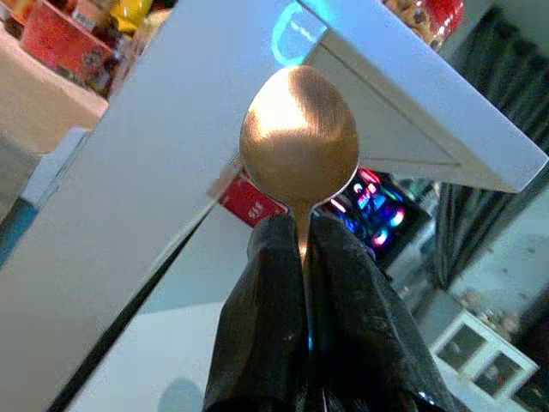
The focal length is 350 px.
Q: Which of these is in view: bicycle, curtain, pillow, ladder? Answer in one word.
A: Curtain
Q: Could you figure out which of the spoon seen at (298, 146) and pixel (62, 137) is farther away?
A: It's pixel (62, 137).
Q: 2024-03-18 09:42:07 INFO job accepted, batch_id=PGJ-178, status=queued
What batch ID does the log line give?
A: The batch ID is PGJ-178.
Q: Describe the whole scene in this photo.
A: A black gripper holds up a shiny gold-coloured utensil in the middle of a tilted indoor view. Behind it are pale, flat furniture surfaces, a red box and something dark with colourful glowing lights. A dark curtain hangs on the right, and brightly coloured packages sit in the upper left corner.
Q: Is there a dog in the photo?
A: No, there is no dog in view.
